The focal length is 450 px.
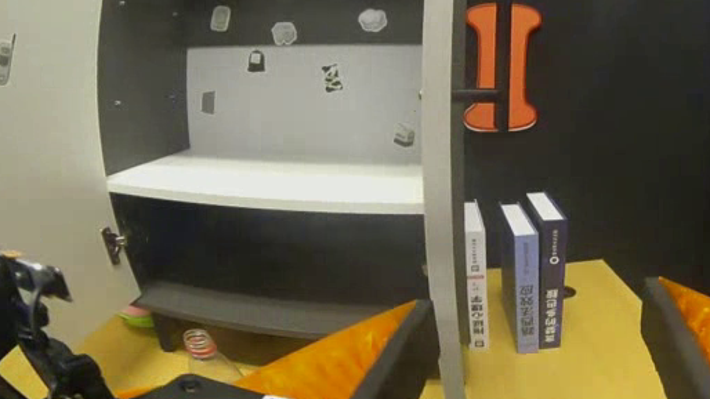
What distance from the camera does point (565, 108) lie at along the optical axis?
2.969 ft

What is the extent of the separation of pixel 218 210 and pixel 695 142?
1156 mm

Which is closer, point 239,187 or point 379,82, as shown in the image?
point 239,187

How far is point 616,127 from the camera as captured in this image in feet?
2.934

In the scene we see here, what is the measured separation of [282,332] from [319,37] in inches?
21.85

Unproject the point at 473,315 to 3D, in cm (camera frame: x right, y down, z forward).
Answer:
(18.2, 22.7, 71.2)

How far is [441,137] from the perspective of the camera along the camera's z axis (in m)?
0.230

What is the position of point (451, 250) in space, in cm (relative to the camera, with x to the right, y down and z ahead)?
(5.4, 3.4, 25.2)

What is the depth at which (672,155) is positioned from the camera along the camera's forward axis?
0.885m

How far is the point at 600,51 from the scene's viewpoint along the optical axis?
0.849 m

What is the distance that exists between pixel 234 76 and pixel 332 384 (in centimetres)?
79.0

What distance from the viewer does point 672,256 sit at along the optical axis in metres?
0.967

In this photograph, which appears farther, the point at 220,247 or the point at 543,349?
the point at 220,247

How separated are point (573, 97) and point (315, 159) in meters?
0.606

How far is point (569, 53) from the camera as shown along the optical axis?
0.865 meters

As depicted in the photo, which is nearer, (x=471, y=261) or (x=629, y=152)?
(x=471, y=261)

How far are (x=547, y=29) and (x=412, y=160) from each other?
48.0 cm

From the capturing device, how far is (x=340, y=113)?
797 mm

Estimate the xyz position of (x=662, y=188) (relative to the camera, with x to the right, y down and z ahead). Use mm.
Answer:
(758, -2, 916)

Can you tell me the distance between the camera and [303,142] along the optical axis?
2.706 feet

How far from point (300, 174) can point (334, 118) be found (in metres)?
0.185
